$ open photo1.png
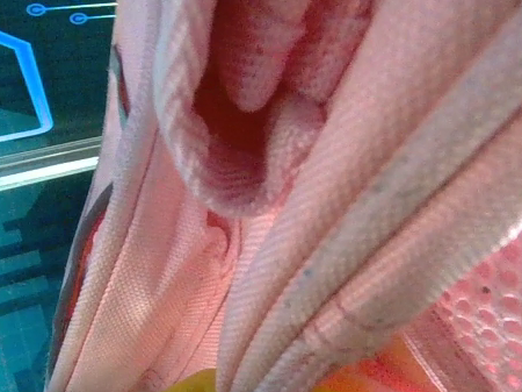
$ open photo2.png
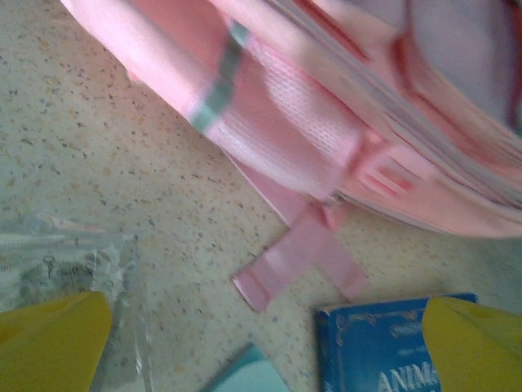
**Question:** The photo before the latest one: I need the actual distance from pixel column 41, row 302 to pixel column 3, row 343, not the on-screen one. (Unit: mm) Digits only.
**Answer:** 80

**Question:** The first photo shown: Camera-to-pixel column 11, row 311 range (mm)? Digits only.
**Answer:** 676

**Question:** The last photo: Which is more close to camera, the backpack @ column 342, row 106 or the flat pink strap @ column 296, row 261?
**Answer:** backpack

